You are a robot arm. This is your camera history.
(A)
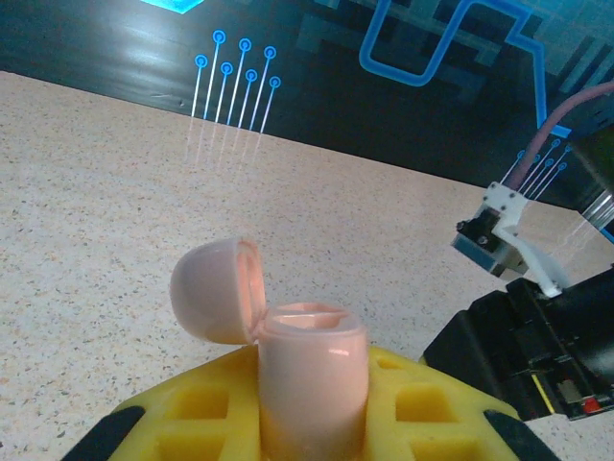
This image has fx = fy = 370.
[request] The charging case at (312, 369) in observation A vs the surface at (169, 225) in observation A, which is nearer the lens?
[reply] charging case at (312, 369) in observation A
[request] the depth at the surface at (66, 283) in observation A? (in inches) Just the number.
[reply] 11.7
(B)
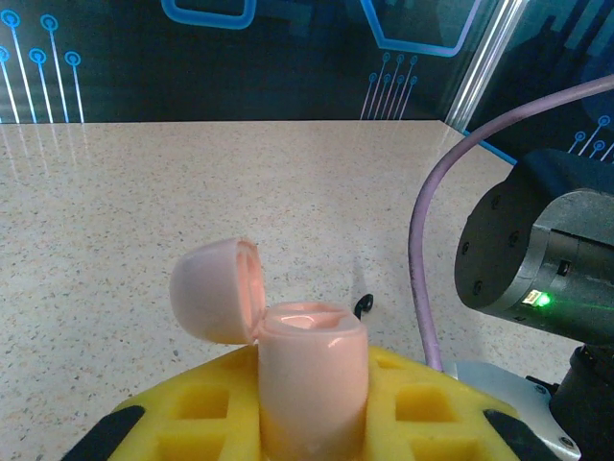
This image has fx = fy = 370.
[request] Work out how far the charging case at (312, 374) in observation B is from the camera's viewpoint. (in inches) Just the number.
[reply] 2.3
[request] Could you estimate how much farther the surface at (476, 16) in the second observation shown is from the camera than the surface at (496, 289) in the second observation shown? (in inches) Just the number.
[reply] 23.9
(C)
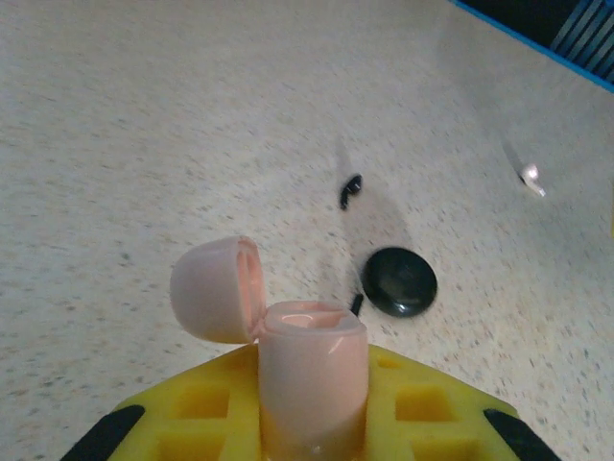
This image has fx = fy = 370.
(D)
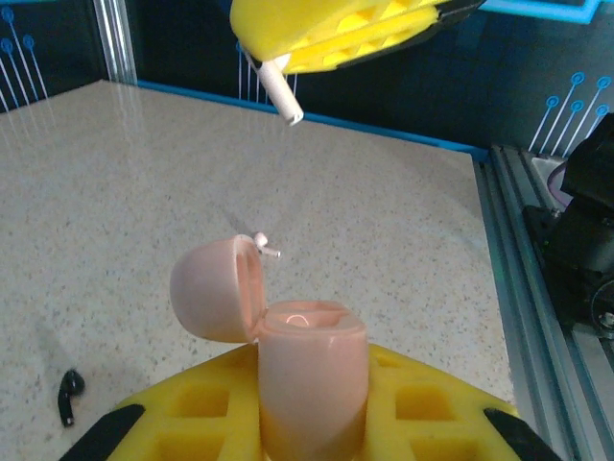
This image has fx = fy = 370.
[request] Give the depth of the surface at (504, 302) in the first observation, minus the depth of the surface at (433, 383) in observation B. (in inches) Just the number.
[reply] 5.2
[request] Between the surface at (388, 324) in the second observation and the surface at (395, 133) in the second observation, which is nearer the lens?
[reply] surface at (388, 324) in the second observation
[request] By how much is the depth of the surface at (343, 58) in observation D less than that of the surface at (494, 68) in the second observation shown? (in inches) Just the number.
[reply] 26.9
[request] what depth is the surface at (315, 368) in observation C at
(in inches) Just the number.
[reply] 2.3
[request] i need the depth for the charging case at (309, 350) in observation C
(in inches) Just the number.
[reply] 2.3
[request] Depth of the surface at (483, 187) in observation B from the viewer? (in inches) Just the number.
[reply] 24.9
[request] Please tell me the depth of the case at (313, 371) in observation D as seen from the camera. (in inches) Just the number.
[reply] 2.3
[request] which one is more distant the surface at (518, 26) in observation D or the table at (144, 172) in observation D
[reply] surface at (518, 26) in observation D
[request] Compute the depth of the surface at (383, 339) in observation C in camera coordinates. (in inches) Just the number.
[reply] 8.8
